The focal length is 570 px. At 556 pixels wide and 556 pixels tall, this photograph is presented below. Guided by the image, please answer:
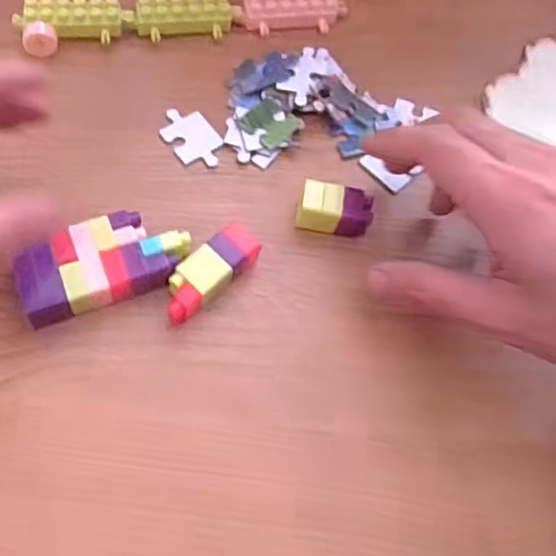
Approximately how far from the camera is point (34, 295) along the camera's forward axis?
0.829 ft

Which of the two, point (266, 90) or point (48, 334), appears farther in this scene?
point (266, 90)

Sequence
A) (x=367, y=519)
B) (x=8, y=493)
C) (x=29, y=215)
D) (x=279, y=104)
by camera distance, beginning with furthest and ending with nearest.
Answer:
1. (x=279, y=104)
2. (x=367, y=519)
3. (x=8, y=493)
4. (x=29, y=215)

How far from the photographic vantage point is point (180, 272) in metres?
0.269

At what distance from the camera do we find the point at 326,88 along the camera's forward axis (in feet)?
1.106

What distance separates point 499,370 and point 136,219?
189 millimetres

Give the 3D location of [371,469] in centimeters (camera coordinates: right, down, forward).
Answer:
(3.8, 8.5, 26.9)

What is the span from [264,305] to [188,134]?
0.360 ft

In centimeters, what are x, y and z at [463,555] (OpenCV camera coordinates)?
(7.5, 11.8, 26.6)

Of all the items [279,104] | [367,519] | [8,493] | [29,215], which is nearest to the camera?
[29,215]

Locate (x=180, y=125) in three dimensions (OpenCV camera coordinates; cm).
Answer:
(-5.9, -8.9, 32.4)

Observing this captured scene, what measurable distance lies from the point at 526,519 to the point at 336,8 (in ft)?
0.999

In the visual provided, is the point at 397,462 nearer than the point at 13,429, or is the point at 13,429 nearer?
the point at 13,429

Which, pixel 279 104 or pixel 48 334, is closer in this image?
pixel 48 334

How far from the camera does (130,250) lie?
0.882 feet

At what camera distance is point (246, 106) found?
13.16 inches

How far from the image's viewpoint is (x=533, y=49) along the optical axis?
1.176ft

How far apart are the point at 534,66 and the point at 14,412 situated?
34.0 cm

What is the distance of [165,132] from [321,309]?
0.439 ft

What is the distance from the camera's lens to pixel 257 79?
34.0 centimetres

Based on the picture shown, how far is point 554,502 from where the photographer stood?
11.23 inches

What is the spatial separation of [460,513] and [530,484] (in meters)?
0.037

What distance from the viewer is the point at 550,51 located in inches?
14.21
